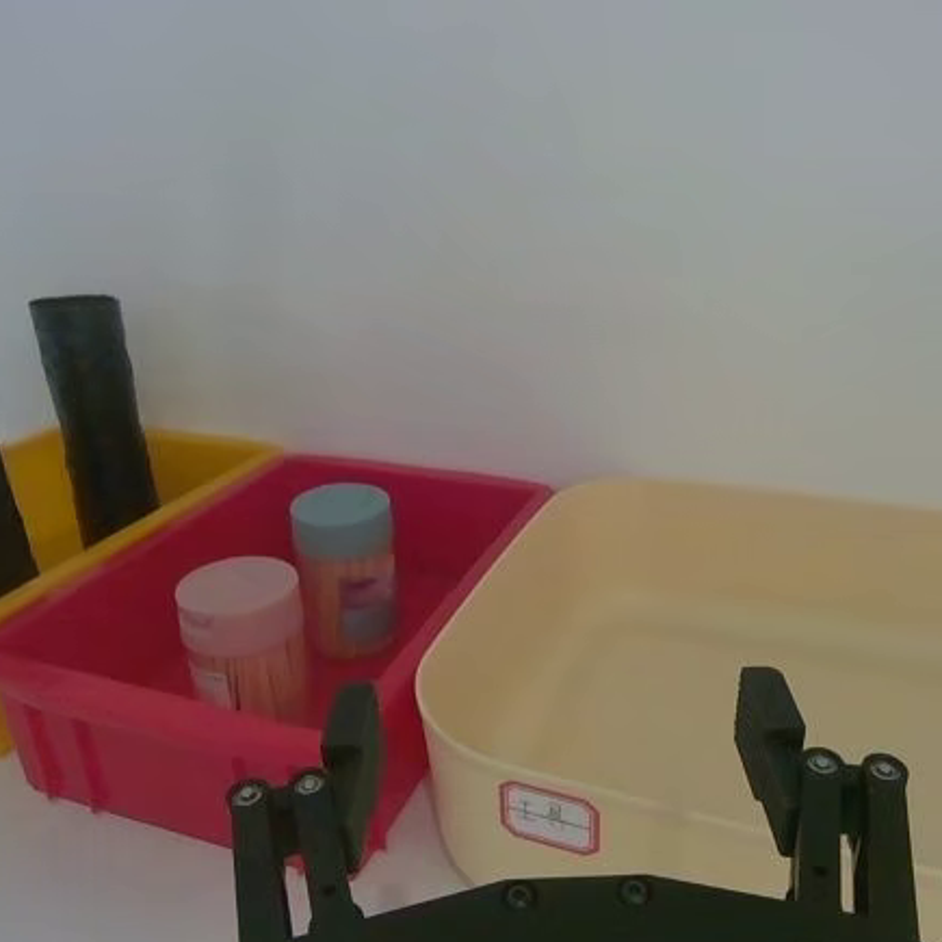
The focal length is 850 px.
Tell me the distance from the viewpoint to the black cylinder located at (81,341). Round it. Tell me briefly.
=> Somewhere near 0.46 m.
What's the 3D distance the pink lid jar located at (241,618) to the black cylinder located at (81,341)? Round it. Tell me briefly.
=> Around 0.22 m.
